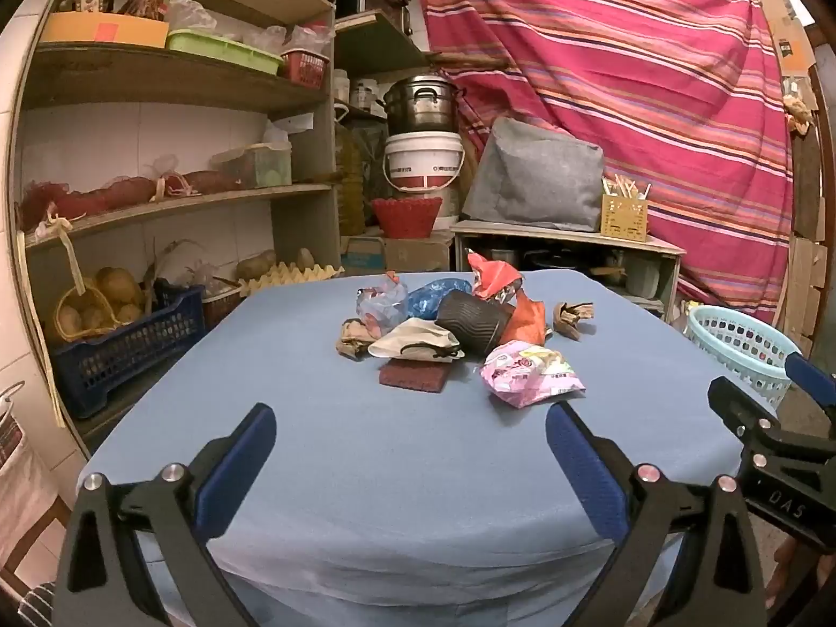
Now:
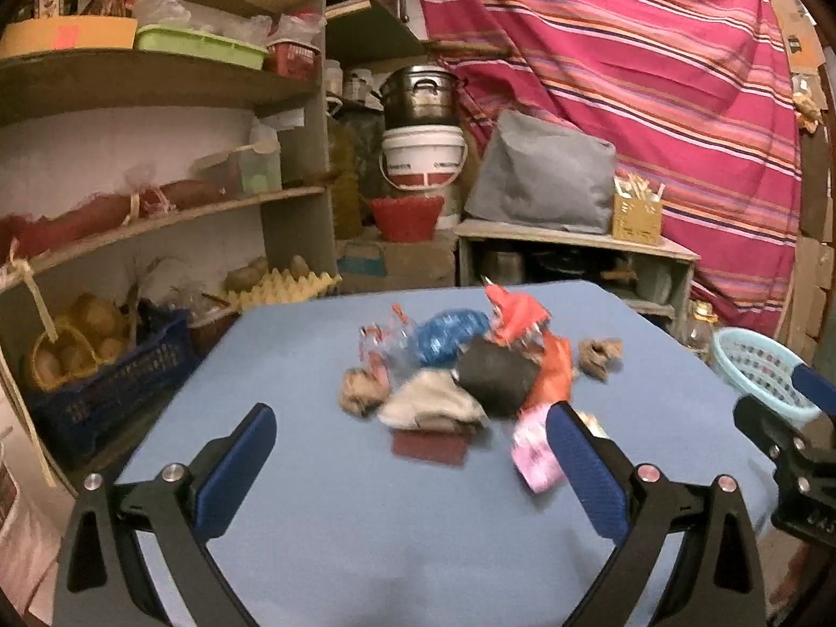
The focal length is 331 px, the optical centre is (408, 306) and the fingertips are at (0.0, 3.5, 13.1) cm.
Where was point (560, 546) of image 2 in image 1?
[525, 455]
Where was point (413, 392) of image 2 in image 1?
[400, 331]
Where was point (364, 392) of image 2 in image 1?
[358, 334]
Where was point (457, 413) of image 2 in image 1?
[436, 343]
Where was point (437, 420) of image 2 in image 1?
[418, 348]
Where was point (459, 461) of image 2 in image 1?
[437, 386]
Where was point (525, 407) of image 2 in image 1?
[498, 345]
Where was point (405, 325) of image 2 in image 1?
[397, 285]
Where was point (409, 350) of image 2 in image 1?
[400, 309]
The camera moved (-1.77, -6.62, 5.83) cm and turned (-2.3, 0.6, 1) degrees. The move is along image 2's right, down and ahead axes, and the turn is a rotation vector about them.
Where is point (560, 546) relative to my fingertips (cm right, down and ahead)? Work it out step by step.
In image 1: (525, 455)
Lens distortion: too large to triangulate
Depth by eye ≈ 16.9 cm
Right of the camera ≈ 10.8 cm
Down from the camera ≈ 17.0 cm
Offset = (right, down, depth) − fingertips = (10.8, 17.0, 16.9) − (0.0, 3.5, 13.1) = (10.8, 13.5, 3.8) cm
If I closed now, would that point be between the fingertips? no
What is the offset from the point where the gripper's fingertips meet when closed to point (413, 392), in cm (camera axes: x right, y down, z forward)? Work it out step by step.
In image 1: (400, 331)
Lens distortion: small
With the camera's turn undone = (400, 331) rotated by (2.3, -0.6, -1) degrees = (397, 318)
Disparity in y = 318 − 392 = -74 px
Pixels from centre = 318 − 306 = 12 px
Depth = (focal length × move down − pixels from centre × move ahead) / disparity = (331 × (-6.62) − 12 × 5.83) / (-74) = (-2191.22 − 69.96) / (-74) = -2261.18 / (-74) = 30.6 cm
Right of the camera ≈ 0.5 cm
Down from the camera ≈ 8.1 cm
Offset = (right, down, depth) − fingertips = (0.5, 8.1, 30.6) − (0.0, 3.5, 13.1) = (0.5, 4.6, 17.5) cm
If I closed now, would that point be between the fingertips? no
